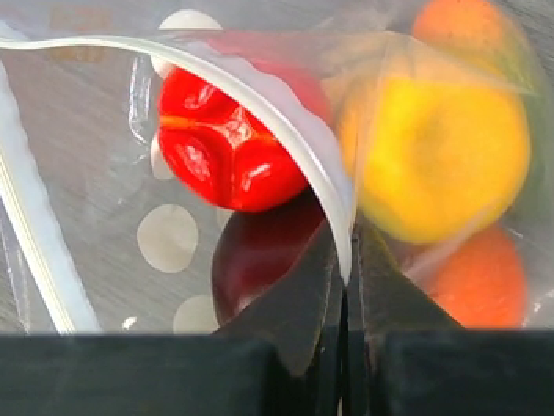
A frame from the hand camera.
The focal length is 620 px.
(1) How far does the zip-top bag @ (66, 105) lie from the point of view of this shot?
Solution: It's about 0.391 meters away.
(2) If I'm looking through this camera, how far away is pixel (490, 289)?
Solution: It's roughly 0.247 meters from the lens.
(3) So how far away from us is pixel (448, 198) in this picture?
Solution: It's roughly 0.212 meters from the lens.
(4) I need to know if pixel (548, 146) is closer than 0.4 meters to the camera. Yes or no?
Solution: Yes
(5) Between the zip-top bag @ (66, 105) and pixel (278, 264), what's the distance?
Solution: approx 0.223 meters
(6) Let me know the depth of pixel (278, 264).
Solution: Estimated at 0.228 meters.
